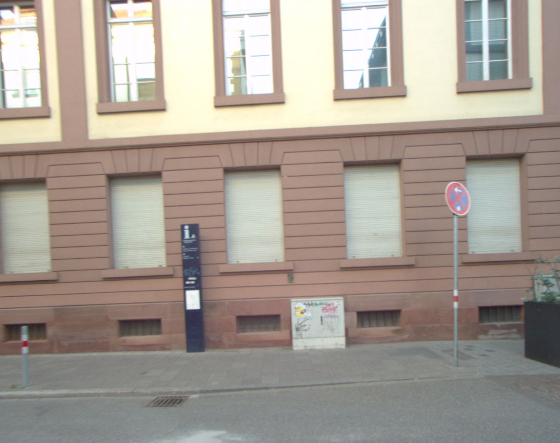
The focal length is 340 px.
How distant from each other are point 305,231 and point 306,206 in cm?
55

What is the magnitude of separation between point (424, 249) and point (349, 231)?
167 centimetres

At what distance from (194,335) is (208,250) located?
190cm

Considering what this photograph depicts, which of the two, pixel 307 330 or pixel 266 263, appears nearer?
pixel 307 330

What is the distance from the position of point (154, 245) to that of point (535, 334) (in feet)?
25.2

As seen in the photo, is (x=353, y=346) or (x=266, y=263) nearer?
(x=353, y=346)

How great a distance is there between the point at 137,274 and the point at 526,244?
28.4 ft

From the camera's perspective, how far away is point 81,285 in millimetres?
7457

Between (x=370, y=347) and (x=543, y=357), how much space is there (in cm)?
300

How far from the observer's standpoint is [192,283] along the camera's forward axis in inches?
280

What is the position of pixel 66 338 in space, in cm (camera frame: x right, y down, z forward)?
(-487, 263, 721)

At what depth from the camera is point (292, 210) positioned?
774 centimetres

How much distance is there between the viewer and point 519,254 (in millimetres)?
7775

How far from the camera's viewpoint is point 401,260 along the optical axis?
778cm

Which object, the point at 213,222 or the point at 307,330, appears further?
the point at 213,222

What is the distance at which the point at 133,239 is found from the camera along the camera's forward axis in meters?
7.84

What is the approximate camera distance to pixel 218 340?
23.6 ft

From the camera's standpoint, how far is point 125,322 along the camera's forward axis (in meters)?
7.26

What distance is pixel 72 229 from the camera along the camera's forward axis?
763 cm

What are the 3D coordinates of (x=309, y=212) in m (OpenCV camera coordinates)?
(0.64, -0.16, 7.68)

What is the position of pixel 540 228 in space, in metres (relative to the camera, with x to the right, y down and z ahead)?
(5.66, 0.18, 7.61)
